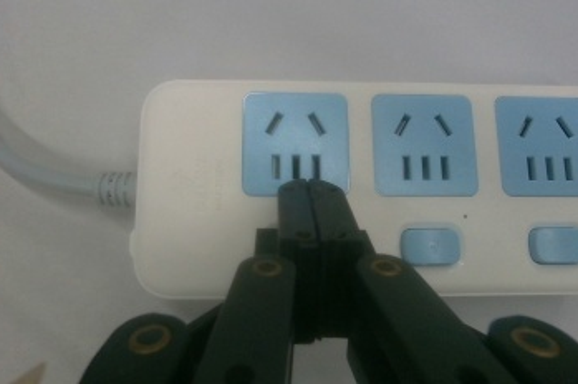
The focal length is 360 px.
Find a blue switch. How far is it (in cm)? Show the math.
Pixel: (558, 244)
Opposite edges: (559, 227), (559, 264)
Span in pixels = 264 − 227 = 37 px
True span ≈ 1.1 cm
Distance from the camera = focal length × true span / span in pixels = 360 × 1.1 / 37 = 10.7 cm
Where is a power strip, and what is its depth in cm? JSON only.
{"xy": [477, 171], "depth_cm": 11.6}
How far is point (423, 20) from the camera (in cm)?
15.6
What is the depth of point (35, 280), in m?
0.13
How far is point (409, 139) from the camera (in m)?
0.12
